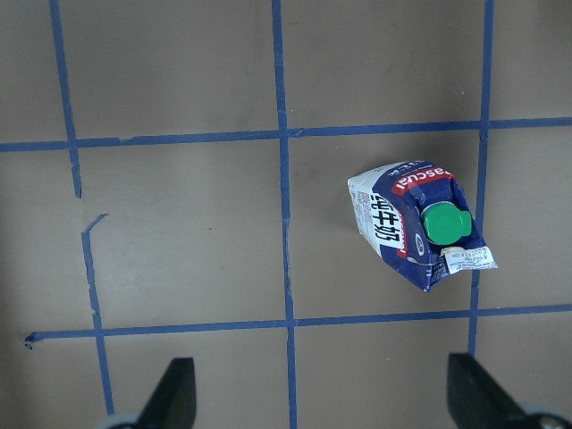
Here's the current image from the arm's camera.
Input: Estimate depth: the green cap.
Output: I'd say 313 mm.
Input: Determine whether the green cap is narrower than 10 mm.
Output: Nope
